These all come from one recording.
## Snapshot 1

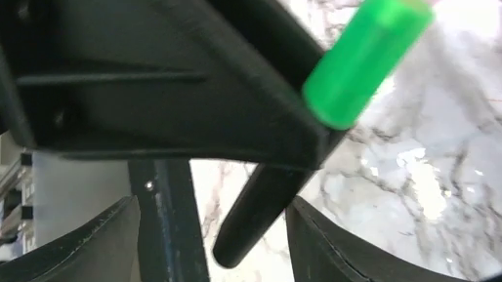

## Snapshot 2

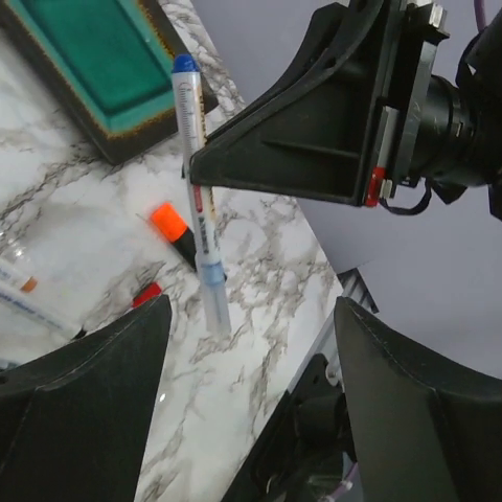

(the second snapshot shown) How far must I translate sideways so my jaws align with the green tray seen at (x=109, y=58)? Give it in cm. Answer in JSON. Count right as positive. {"right_cm": -15.5}
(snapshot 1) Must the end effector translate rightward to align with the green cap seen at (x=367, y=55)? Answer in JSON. {"result": true}
